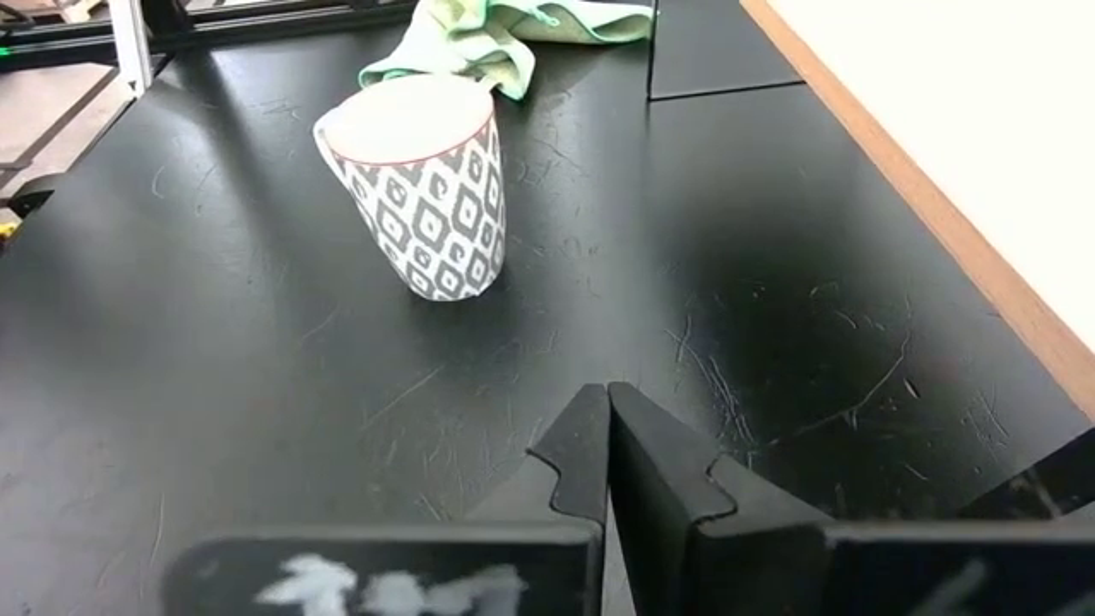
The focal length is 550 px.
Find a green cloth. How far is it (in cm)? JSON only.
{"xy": [466, 35], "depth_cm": 50.3}
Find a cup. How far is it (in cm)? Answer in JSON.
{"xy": [408, 137], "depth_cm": 26.4}
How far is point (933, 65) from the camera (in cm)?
18.3
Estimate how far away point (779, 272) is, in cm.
32.1
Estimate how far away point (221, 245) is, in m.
0.384
